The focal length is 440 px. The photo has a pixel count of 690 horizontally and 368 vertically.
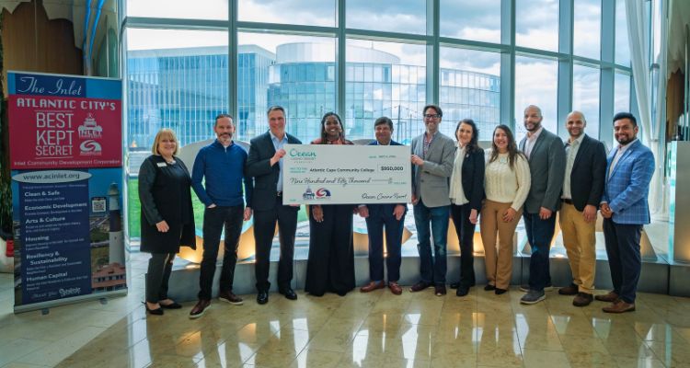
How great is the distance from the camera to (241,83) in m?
4.57

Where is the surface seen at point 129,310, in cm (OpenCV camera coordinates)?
(-164, 96, 336)

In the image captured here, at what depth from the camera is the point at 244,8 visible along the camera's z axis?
4.51m

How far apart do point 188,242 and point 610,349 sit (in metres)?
2.92

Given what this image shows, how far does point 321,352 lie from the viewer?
257 cm

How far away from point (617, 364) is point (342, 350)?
4.99 ft

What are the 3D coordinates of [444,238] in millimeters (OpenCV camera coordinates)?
(841, 461, 3717)

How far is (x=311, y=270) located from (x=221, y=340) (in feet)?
3.69

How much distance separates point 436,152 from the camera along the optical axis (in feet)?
11.9

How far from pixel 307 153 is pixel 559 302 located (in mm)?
2342

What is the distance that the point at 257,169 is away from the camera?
3354 millimetres

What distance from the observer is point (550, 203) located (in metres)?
3.46

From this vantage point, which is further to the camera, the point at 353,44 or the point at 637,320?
the point at 353,44

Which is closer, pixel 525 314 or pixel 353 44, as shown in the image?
pixel 525 314

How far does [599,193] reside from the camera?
332cm

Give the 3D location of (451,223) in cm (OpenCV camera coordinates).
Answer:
(102, 38, 424)

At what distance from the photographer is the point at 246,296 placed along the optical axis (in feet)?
12.1

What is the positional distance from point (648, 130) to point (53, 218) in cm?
572

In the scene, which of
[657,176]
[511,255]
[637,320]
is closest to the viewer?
[637,320]

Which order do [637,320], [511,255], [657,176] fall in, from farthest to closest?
[657,176]
[511,255]
[637,320]

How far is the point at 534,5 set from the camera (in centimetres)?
589

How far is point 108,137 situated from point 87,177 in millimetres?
350
